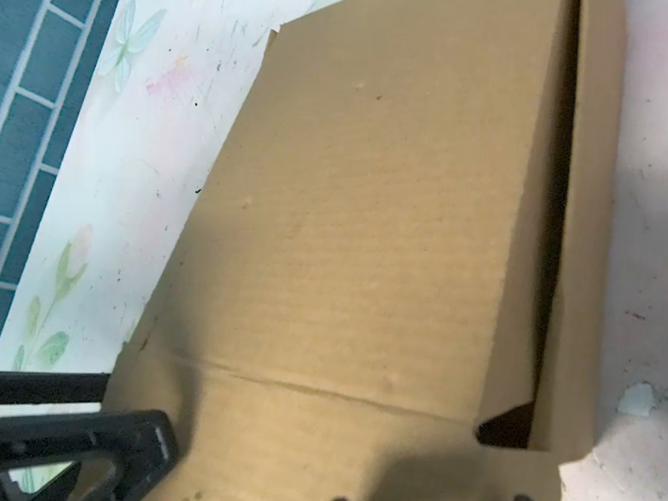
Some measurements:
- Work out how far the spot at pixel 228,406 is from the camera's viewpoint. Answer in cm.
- It's 14.6 centimetres away.
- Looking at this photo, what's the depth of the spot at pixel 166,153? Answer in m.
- Around 0.412 metres.
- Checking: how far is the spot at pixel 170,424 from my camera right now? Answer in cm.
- 14.5 centimetres, roughly.
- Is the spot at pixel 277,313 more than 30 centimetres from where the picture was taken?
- nope
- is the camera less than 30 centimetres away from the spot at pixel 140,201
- nope
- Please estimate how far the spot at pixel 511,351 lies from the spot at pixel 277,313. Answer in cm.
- The distance is about 7.1 centimetres.
